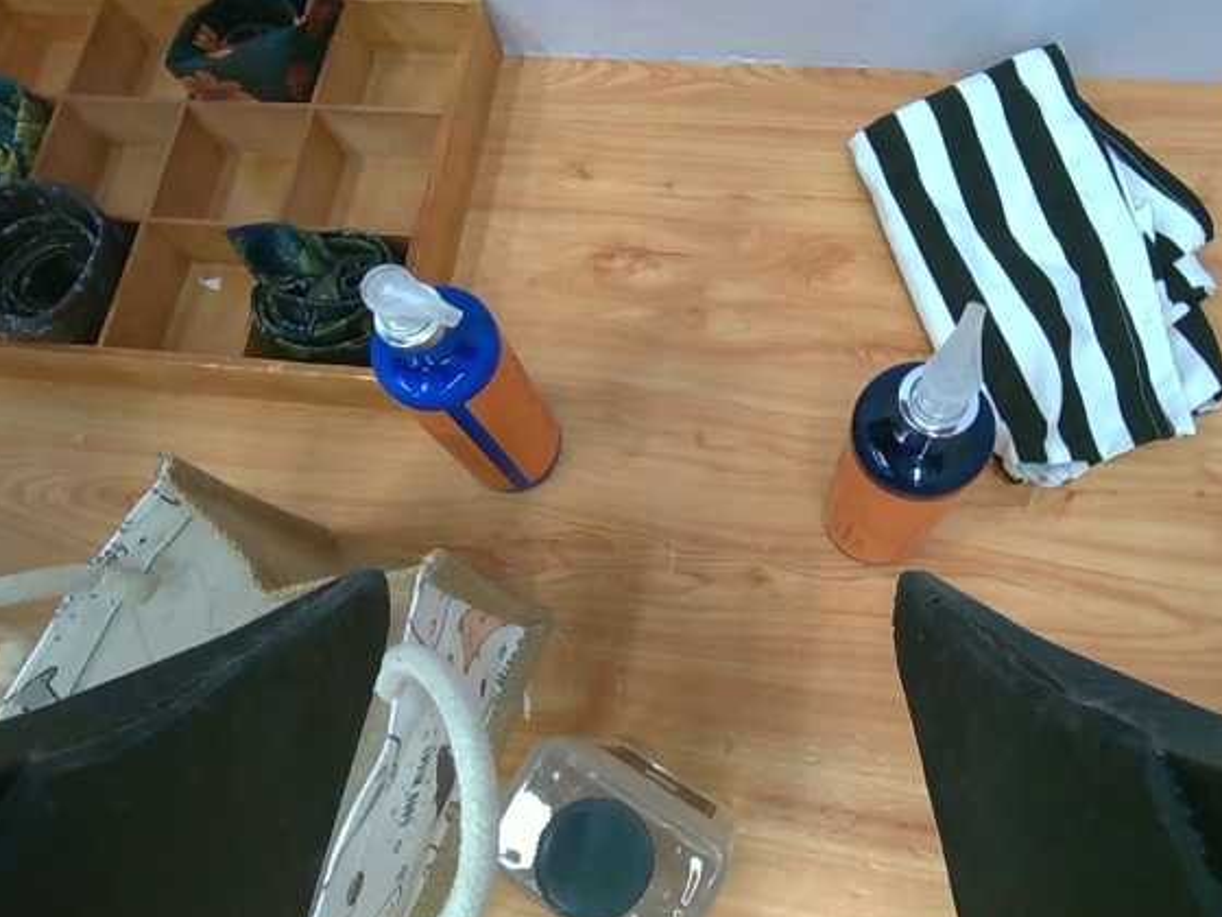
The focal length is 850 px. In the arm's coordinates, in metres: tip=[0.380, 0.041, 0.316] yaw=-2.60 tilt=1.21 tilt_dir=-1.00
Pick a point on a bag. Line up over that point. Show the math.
Bag: at (204, 557)
Where the gripper would land: (704, 716)
Gap right in the picture ≈ -0.193 m
Gap up in the picture ≈ 0.051 m
Picture right, in the arm's axes = (cos(yaw), sin(yaw)) = (cos(-2.60), sin(-2.60)) = (-0.857, -0.516)
Picture up, in the arm's axes = (-sin(yaw), cos(yaw)) = (0.516, -0.857)
Move = gap right × picture right + gap up × picture up = -0.193 × (-0.857, -0.516) + 0.051 × (0.516, -0.857) = (0.192, 0.056) m
New position = tip + move = (0.380, 0.041) + (0.192, 0.056) = (0.572, 0.097) m
Distance to move = √(0.192² + 0.056²) = 0.200 m
Lined up already (within 0.02 m)? 0.200 ≥ 0.02, so no
